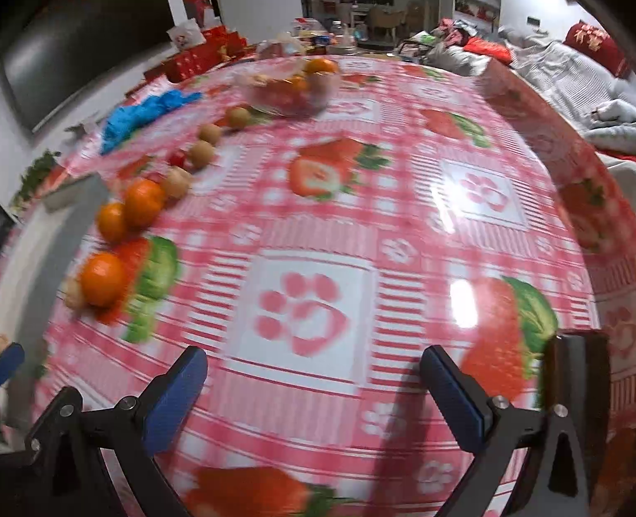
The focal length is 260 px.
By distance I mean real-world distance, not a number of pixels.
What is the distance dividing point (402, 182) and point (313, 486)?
0.199m

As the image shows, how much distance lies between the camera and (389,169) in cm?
18.9

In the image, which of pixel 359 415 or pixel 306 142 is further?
pixel 306 142

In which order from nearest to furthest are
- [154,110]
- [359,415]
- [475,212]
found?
[359,415] < [475,212] < [154,110]

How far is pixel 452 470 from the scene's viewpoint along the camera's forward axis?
7.6 cm

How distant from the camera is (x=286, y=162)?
0.663ft

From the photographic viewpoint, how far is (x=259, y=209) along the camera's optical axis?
0.568ft

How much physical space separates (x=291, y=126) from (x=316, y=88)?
5.2cm

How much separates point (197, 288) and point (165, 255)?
1.75 inches

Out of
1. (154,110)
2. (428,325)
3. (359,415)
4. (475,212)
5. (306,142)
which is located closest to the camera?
(359,415)

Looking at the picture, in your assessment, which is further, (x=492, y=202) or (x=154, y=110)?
(x=154, y=110)

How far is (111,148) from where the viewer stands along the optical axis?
0.301 m

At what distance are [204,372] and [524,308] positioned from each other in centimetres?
18.3

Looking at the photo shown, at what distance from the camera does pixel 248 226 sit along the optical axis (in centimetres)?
16.5

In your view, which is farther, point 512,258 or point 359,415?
point 512,258

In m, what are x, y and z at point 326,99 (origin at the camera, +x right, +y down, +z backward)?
(0.010, -0.178, -0.245)

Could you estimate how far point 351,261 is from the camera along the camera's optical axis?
0.471ft

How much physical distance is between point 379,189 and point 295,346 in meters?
0.122

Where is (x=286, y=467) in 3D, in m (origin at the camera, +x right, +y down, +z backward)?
(-0.014, 0.093, -0.085)

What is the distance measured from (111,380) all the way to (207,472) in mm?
87

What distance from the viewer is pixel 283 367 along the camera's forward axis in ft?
0.372

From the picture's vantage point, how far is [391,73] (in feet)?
1.152

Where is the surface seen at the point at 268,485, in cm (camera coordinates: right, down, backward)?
(-2.2, 10.2, -7.9)
